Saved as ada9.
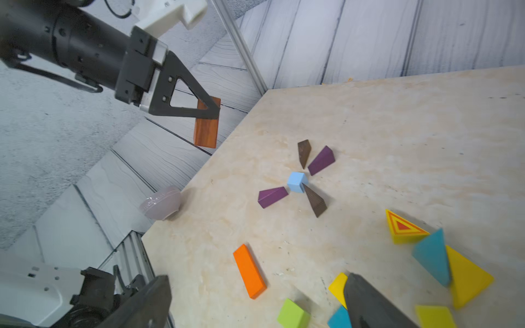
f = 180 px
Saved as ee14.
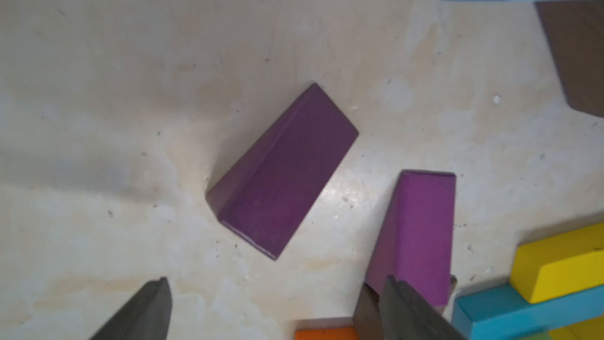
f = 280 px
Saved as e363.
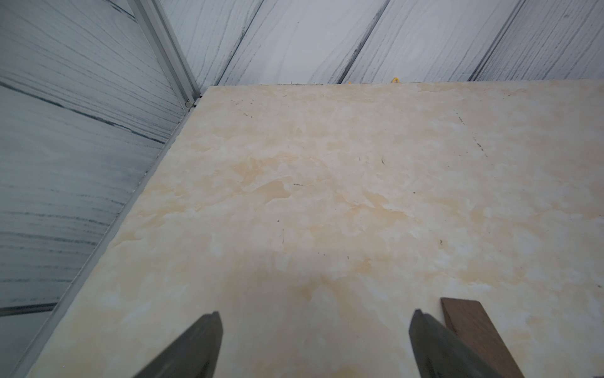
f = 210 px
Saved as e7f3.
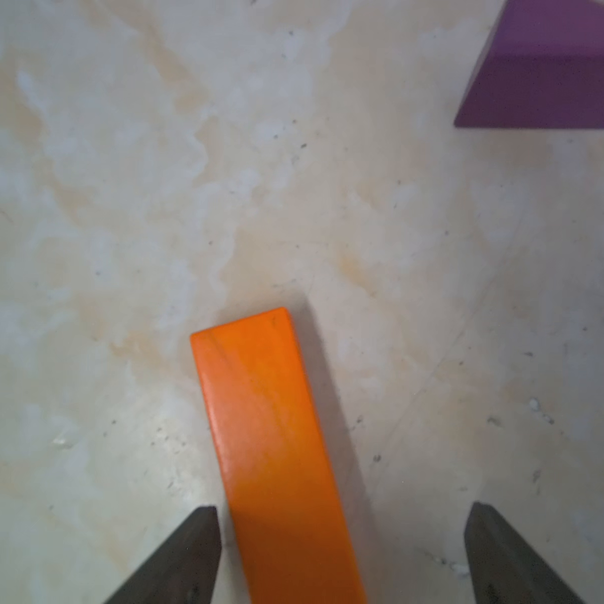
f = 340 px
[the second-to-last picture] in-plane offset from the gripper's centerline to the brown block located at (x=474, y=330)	114 mm right / 53 mm down
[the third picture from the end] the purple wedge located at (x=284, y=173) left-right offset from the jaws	6 mm right
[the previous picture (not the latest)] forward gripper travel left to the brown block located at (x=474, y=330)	30 mm
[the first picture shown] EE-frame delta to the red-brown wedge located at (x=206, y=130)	67 mm left / 31 mm up / 162 mm forward
